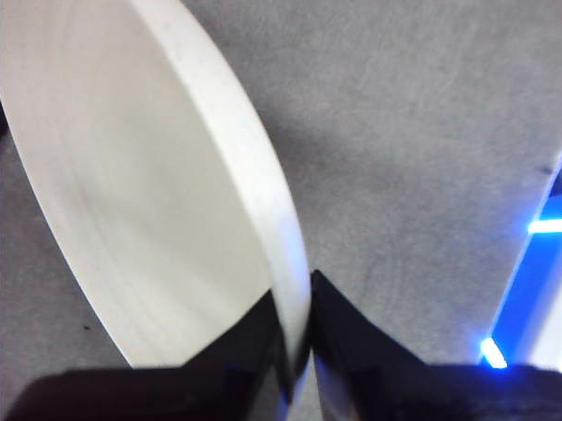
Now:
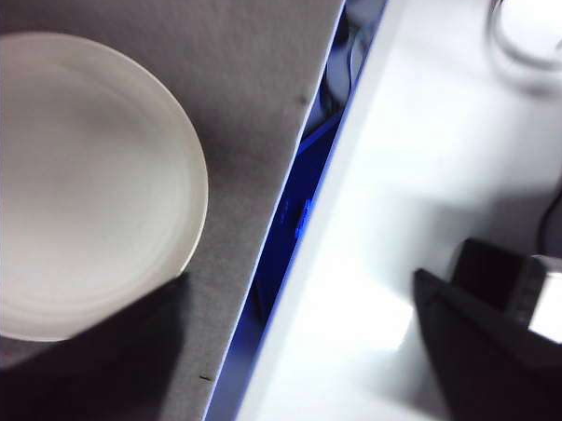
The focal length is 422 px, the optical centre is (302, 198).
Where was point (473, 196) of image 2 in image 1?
out of view
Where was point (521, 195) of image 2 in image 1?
out of view
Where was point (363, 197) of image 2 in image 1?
out of view
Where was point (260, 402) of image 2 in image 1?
out of view
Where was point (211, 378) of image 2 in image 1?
out of view
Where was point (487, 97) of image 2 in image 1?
out of view
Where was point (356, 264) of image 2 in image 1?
out of view
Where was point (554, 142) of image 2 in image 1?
out of view
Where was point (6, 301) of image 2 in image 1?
hidden
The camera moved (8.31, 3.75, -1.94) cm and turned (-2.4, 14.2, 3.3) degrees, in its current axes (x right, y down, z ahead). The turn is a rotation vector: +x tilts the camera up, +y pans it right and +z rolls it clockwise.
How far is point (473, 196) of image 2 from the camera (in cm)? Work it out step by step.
Same point in image 1: out of view, so can't triangulate
Estimated depth: about 32.6 cm
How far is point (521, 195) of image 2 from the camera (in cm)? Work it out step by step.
Same point in image 1: out of view, so can't triangulate
Estimated depth: about 32.9 cm
